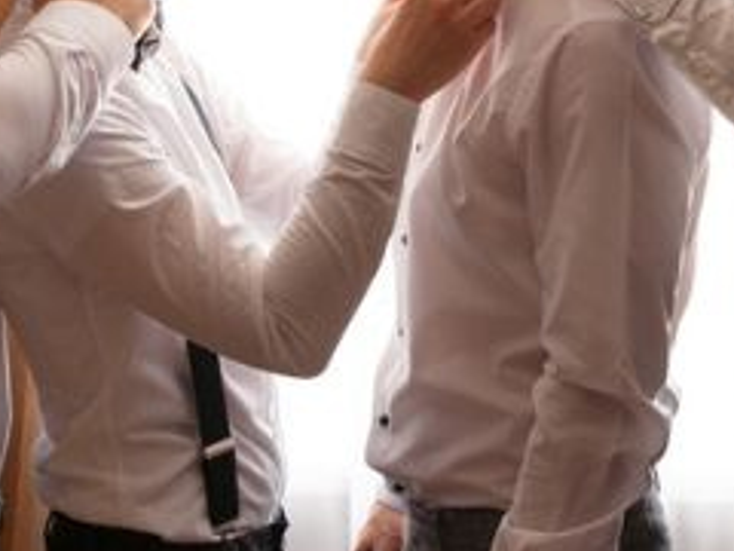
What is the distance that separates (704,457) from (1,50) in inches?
50.1

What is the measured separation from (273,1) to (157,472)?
3.10 feet

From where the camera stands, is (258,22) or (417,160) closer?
(417,160)

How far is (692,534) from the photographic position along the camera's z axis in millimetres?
2683

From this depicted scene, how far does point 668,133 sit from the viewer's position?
6.01ft

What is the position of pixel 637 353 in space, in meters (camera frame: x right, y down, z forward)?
(0.28, 0.08, 1.78)

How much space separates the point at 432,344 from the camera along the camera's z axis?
1922 millimetres

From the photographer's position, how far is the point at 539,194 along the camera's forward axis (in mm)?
1807

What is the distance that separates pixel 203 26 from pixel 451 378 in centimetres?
98

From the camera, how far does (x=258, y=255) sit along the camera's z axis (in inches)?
75.5

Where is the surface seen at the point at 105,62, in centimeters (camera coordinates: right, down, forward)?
(-28, -23, 188)

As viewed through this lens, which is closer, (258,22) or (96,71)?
(96,71)

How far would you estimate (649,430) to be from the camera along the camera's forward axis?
1805mm

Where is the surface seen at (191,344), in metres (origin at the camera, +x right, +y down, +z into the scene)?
(-0.20, 0.08, 2.01)

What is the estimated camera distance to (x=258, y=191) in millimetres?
2293

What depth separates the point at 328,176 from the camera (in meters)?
1.88

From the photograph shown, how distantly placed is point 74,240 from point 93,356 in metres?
0.14

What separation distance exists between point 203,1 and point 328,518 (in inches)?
31.9

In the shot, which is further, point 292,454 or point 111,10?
point 292,454

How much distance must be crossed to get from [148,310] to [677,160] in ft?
1.92

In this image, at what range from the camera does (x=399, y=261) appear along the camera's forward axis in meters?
2.02
